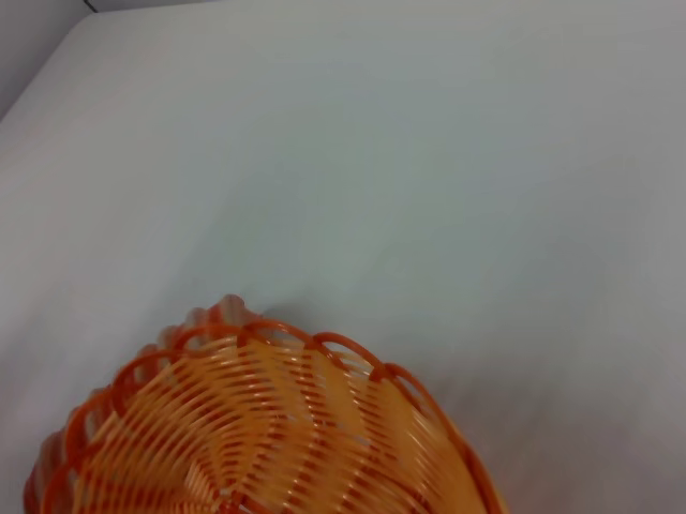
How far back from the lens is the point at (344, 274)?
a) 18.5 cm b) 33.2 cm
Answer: b)
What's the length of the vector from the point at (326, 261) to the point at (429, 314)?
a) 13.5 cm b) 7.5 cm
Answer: b)
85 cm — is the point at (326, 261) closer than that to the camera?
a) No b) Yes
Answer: b)
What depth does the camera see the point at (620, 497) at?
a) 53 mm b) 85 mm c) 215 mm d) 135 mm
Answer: c)
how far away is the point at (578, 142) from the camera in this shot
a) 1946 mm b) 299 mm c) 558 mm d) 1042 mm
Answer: b)
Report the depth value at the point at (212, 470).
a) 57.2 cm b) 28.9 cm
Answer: b)
